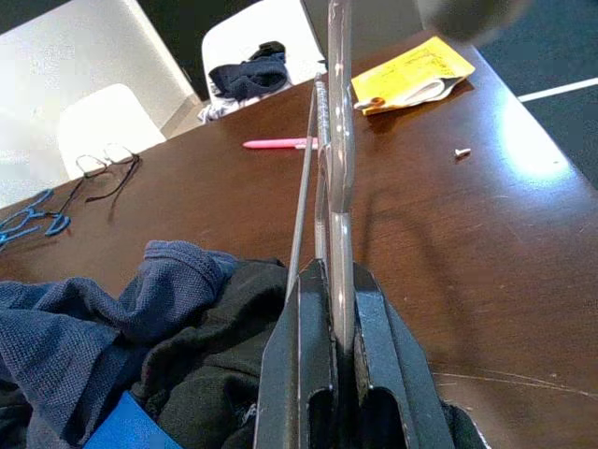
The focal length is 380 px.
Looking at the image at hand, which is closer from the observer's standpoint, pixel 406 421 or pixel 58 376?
pixel 406 421

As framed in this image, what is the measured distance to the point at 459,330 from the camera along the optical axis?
21.8cm

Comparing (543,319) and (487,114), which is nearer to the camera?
(543,319)

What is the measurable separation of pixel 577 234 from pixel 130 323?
27.1 centimetres

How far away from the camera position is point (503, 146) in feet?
1.026

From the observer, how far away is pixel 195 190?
1.666ft

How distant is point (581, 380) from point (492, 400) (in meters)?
0.042

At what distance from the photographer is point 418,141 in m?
0.368

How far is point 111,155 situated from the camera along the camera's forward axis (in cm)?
87.4

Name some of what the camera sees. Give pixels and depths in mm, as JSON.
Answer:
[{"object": "table", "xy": [485, 243], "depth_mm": 252}, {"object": "yellow envelope", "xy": [412, 76], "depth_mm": 459}, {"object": "pink pen", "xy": [276, 143], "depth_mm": 489}]

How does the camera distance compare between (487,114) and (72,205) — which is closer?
(487,114)

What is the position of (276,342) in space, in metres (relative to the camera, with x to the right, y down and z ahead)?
(-0.005, 0.024, 0.073)

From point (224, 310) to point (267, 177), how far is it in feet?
0.858

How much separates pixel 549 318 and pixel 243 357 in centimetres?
16.8

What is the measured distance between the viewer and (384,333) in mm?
73

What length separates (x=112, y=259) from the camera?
470mm

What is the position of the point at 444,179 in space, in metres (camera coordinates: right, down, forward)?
(0.124, -0.034, 0.314)

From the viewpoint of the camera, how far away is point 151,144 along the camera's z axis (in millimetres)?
857
